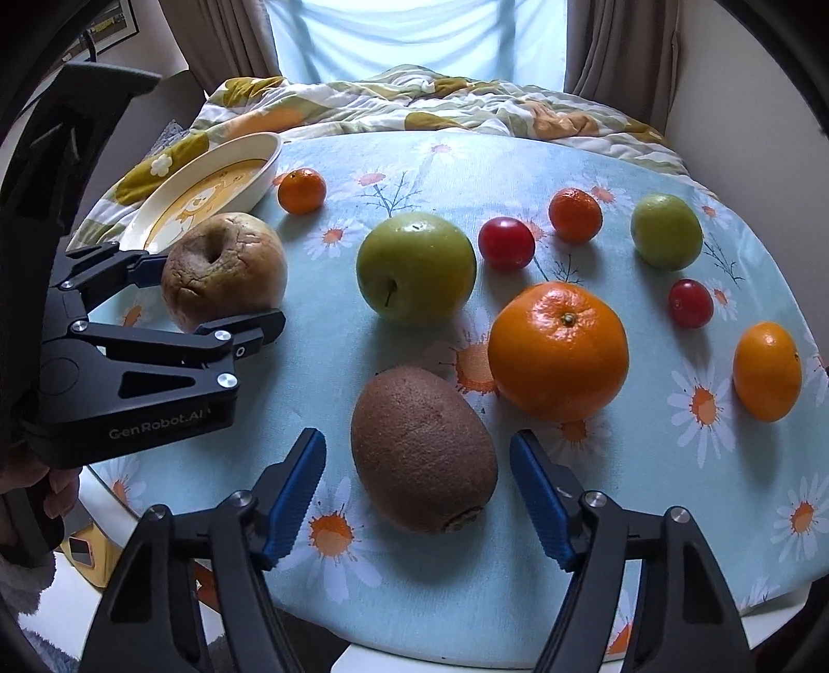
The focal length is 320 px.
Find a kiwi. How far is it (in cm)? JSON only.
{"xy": [421, 449], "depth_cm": 9.7}
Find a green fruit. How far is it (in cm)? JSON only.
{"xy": [415, 260], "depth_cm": 12.2}
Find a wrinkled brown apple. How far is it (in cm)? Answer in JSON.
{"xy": [226, 267], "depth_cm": 12.3}
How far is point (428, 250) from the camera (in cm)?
12.1
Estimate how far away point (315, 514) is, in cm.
12.1
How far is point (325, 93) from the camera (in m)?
0.659
